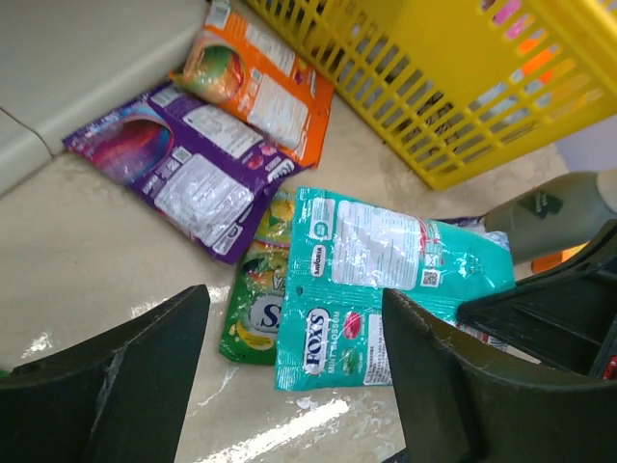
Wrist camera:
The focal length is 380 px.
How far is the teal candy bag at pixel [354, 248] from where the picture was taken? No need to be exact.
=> The teal candy bag at pixel [354, 248] sits about 25cm away.
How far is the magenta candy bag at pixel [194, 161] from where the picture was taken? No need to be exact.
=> The magenta candy bag at pixel [194, 161] sits about 31cm away.
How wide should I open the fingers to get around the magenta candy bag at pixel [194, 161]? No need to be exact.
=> About 15cm across.
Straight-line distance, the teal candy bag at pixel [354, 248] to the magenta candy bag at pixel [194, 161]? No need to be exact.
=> It comes to 16cm.
